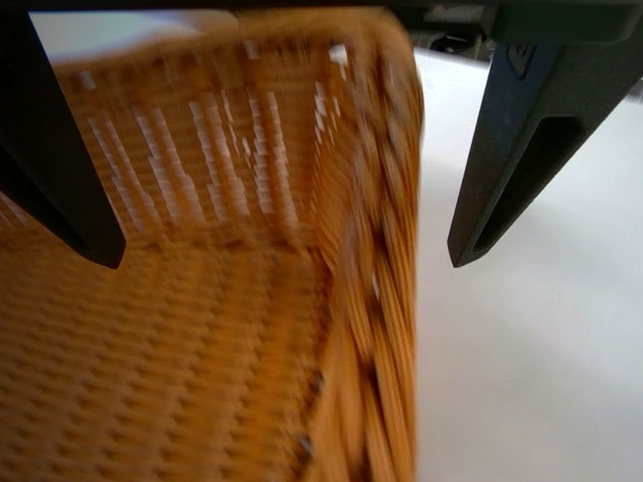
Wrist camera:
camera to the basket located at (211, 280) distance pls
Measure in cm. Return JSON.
{"value_cm": 19.5}
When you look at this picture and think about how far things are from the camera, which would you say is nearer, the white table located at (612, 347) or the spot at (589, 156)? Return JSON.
{"value": "white table located at (612, 347)"}
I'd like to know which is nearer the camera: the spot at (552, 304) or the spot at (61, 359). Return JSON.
{"value": "spot at (552, 304)"}
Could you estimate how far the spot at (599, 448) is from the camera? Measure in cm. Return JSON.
{"value_cm": 12.6}
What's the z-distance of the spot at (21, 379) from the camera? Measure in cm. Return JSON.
{"value_cm": 19.3}
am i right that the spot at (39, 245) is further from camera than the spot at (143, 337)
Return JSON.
{"value": true}
